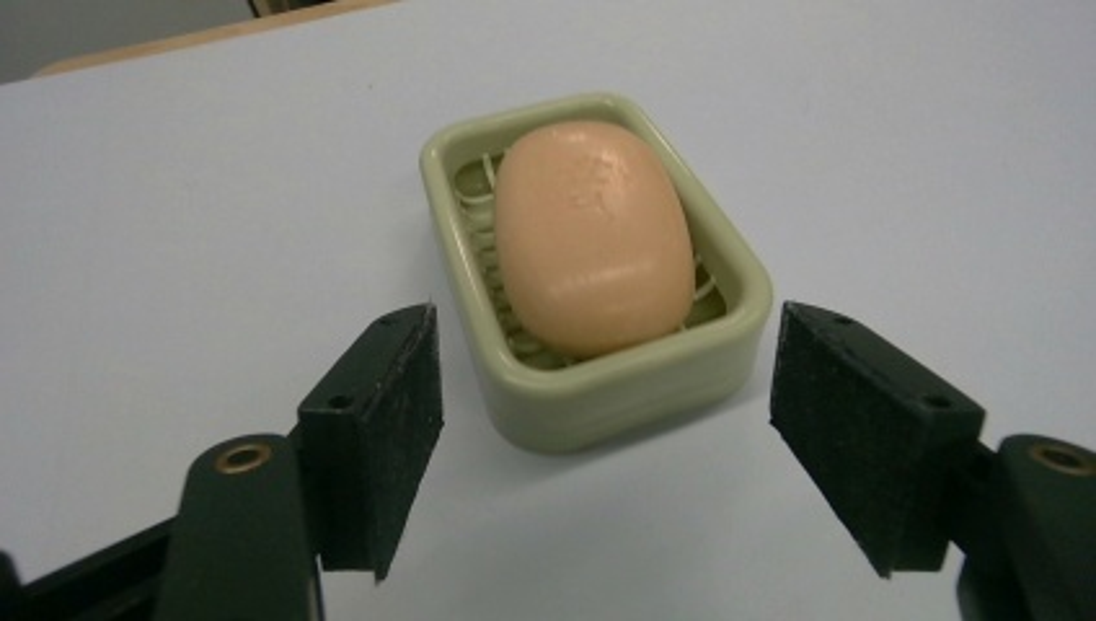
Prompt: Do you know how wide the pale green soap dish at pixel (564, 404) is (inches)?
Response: I'd say 3.3 inches.

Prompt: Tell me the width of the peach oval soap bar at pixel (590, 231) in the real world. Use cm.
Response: Around 5.5 centimeters across.

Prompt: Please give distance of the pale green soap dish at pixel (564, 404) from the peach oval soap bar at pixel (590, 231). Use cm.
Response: It comes to 4.8 centimeters.

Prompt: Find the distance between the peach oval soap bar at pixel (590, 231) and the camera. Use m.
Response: That's 0.154 meters.

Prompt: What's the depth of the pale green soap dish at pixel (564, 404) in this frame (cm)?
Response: 14.4 centimeters, roughly.

